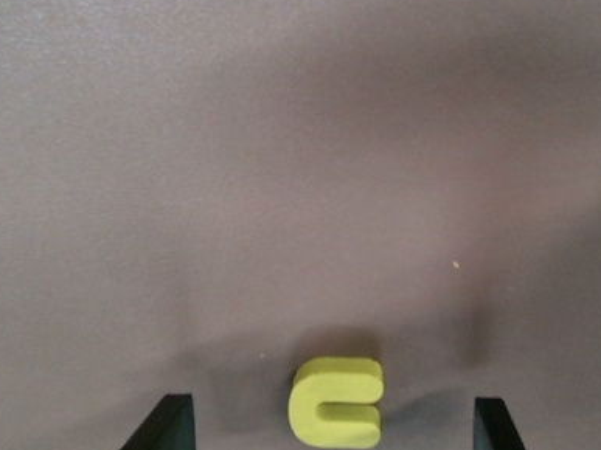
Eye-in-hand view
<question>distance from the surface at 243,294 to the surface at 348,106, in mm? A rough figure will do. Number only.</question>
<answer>55</answer>
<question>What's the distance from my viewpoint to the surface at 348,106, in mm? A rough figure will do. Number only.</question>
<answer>138</answer>
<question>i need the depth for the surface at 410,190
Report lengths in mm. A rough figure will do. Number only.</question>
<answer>143</answer>
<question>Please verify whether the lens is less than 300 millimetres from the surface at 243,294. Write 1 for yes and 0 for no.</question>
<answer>1</answer>
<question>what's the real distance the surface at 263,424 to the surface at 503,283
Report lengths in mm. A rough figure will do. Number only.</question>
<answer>76</answer>
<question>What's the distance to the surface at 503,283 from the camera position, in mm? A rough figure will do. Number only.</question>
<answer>148</answer>
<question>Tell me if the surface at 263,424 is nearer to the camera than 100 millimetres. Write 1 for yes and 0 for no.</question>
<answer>0</answer>
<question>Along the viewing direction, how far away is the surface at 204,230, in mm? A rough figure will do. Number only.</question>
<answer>153</answer>
